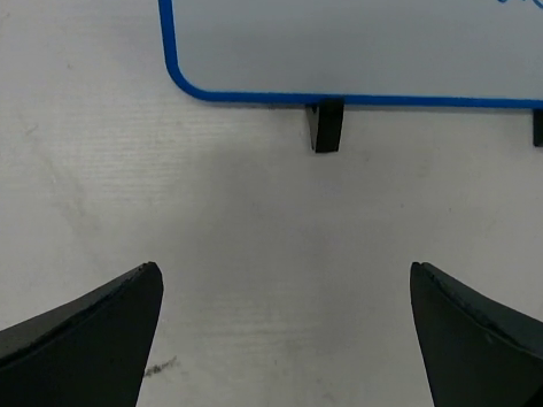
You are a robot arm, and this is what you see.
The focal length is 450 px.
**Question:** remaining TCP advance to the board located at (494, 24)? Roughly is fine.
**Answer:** 13 cm

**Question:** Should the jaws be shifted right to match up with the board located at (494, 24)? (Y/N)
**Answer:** Y

